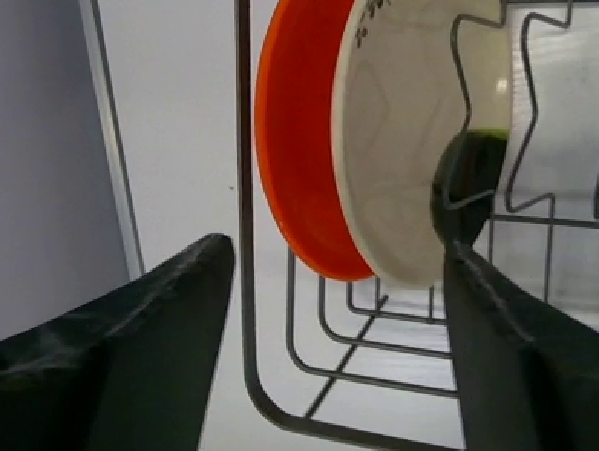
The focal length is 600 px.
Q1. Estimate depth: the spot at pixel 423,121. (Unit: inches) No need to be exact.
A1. 10 inches

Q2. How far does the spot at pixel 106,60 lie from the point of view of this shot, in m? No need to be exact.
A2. 0.40 meters

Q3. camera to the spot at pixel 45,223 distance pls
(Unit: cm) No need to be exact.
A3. 41 centimeters

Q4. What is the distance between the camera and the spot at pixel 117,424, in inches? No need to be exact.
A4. 3 inches

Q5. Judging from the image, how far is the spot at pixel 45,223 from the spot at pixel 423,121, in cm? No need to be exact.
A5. 27 centimeters

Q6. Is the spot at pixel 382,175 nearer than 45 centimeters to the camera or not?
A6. yes

